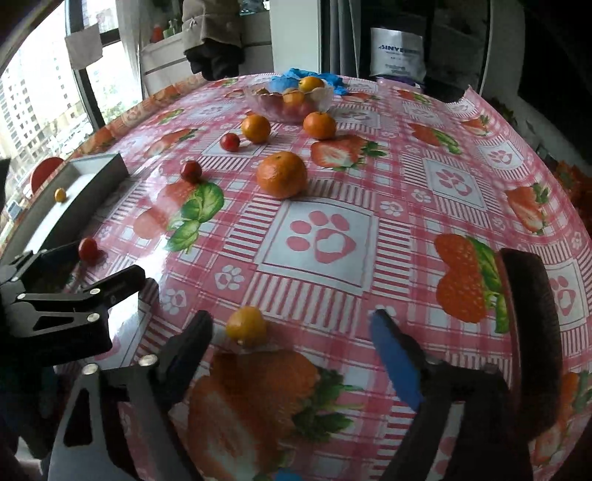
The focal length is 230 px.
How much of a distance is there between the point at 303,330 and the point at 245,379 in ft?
0.136

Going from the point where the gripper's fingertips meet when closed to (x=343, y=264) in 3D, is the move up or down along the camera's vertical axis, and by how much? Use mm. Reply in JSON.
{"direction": "up", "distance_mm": 29}

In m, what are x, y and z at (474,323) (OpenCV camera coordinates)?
(0.124, 0.047, 0.110)

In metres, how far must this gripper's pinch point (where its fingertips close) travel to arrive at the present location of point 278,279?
0.024

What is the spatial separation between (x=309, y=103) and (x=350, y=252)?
0.214 meters

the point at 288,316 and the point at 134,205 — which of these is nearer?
the point at 288,316

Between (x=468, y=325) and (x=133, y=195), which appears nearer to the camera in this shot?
(x=468, y=325)

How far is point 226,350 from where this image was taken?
0.115m

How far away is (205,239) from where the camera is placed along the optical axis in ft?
0.530

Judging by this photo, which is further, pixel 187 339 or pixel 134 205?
pixel 134 205

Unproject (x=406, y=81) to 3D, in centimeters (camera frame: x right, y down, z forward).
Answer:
(64.3, -94.7, 87.0)

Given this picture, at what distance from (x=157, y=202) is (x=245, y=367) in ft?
0.580

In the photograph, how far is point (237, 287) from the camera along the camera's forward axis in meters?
0.138

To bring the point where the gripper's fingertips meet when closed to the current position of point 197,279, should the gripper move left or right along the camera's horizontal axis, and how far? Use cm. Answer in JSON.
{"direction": "left", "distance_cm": 6.3}

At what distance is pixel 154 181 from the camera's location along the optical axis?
0.218 metres

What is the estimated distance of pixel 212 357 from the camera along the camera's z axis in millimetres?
112

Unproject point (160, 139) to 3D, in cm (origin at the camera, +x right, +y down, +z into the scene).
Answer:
(-21.2, -18.6, 29.5)

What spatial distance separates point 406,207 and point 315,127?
5.29 inches

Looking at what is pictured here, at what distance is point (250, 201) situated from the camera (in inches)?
7.20

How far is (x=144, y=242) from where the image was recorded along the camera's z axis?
16.4cm

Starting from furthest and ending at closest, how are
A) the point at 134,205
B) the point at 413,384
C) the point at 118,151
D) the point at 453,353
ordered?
the point at 118,151 > the point at 134,205 > the point at 453,353 > the point at 413,384

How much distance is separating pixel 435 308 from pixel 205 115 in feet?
1.400

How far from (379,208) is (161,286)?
0.175 meters

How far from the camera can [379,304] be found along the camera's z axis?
126 millimetres

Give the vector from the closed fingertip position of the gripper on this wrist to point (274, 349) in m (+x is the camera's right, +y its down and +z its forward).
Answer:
(-0.010, 0.016, -0.015)

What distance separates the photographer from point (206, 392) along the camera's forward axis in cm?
10.0

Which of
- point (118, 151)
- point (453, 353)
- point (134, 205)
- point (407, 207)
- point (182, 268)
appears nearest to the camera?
point (453, 353)
